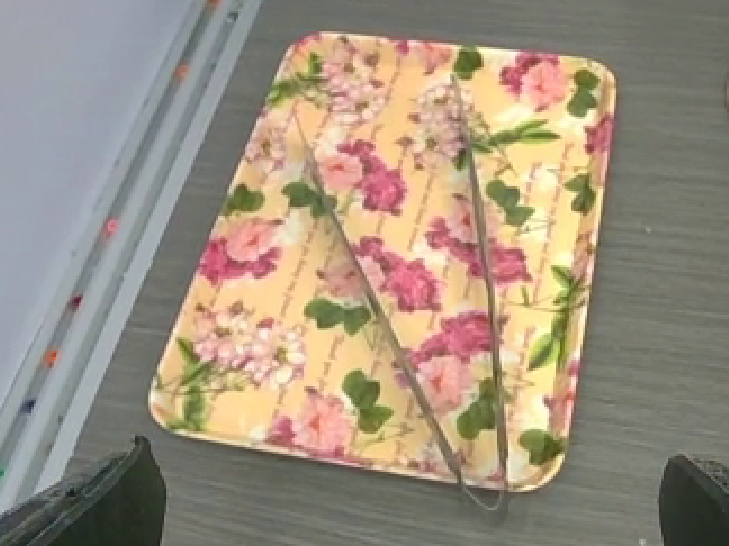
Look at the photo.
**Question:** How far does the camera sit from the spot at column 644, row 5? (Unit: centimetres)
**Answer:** 61

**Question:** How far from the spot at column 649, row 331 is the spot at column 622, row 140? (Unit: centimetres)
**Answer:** 14

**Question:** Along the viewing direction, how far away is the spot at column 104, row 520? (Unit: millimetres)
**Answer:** 123

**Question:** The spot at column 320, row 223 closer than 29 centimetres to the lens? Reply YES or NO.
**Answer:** NO

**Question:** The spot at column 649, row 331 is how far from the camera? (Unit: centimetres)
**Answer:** 46

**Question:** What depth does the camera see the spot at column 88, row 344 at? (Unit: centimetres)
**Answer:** 52

